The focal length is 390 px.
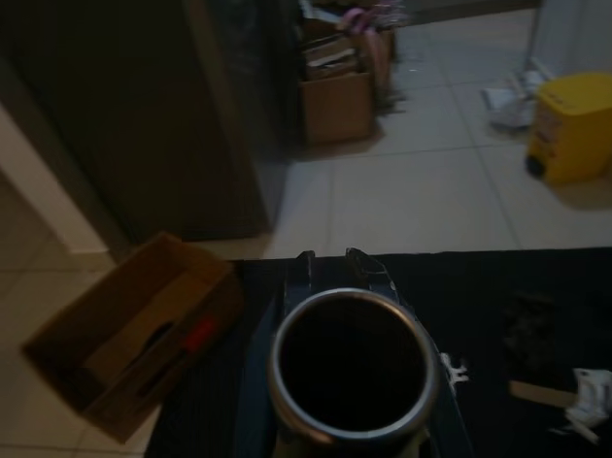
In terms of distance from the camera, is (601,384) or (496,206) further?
(496,206)

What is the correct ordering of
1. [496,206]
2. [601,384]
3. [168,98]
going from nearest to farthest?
[601,384] → [168,98] → [496,206]

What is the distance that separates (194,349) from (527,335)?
2.579 feet

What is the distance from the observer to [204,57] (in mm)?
915

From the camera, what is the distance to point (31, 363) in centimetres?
92.7

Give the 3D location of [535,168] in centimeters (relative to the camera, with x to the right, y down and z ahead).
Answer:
(75.7, -20.0, 128.0)

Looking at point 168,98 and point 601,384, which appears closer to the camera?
point 601,384

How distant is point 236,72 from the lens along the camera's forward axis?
1.030 meters

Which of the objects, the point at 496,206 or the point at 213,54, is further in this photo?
the point at 496,206

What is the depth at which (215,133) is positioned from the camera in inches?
40.65

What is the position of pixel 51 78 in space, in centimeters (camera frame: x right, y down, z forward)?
(-62.4, -37.1, 95.3)

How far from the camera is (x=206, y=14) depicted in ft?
2.879

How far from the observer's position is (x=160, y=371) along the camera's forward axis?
3.011 feet

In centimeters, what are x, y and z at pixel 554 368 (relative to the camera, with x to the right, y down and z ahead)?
(54.7, 30.7, 85.5)

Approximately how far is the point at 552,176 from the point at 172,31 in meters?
1.169

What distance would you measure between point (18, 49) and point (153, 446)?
98.0 centimetres

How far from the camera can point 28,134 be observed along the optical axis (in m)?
1.021

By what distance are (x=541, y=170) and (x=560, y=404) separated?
758 mm

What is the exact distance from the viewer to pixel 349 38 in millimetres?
1529

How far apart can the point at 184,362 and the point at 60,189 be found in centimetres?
62.1

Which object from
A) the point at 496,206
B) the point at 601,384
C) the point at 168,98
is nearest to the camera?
the point at 601,384

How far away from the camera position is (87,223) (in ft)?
3.957

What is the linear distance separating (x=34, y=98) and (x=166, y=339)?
70.6 cm
